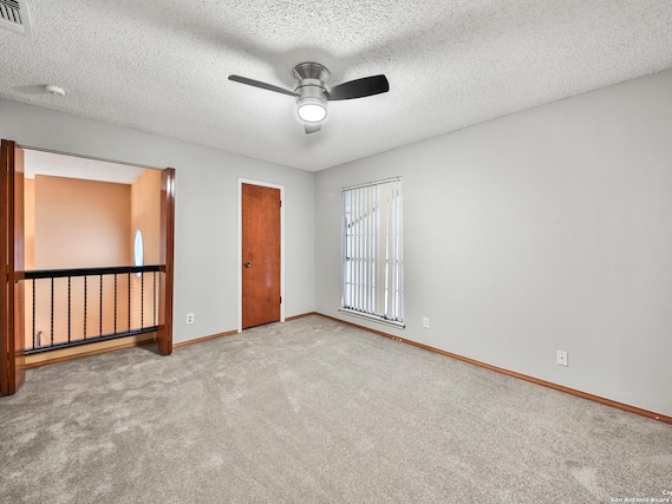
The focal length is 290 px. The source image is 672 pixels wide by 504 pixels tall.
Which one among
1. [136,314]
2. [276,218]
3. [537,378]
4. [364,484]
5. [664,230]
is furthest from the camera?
[136,314]

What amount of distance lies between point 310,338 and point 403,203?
214 cm

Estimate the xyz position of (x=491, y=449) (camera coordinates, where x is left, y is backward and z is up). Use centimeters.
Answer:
(-96, -177, -121)

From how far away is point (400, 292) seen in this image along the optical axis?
12.4 ft

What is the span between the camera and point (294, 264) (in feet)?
15.8

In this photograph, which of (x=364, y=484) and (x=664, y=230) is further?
(x=664, y=230)

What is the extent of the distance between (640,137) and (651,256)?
2.93 ft

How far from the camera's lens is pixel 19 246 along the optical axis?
250cm

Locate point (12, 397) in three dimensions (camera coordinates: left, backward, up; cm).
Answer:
(262, -231, -117)

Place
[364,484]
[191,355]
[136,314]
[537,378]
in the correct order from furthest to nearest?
[136,314] > [191,355] > [537,378] > [364,484]

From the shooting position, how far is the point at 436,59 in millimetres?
1982

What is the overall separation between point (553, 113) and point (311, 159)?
2.88 m

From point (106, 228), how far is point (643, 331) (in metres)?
8.04

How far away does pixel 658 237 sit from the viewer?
2.11 meters

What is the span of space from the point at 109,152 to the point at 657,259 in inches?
196

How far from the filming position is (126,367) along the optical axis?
2.89 m

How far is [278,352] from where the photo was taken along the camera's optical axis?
10.9 ft

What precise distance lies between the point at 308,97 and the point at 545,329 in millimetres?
2811

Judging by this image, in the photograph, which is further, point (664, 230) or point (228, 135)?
point (228, 135)

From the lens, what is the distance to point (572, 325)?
2460 millimetres

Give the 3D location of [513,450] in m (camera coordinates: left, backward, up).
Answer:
(-1.09, -1.77, -1.22)

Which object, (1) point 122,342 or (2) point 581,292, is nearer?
(2) point 581,292

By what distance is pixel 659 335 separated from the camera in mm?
2103
